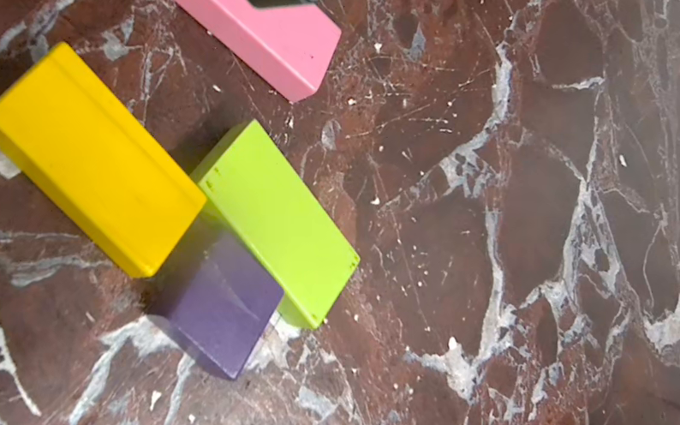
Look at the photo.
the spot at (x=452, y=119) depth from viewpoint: 274mm.
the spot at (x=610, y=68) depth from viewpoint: 385mm.
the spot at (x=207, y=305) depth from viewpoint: 164mm.
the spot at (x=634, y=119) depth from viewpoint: 394mm.
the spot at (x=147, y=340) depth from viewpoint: 166mm.
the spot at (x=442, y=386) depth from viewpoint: 250mm.
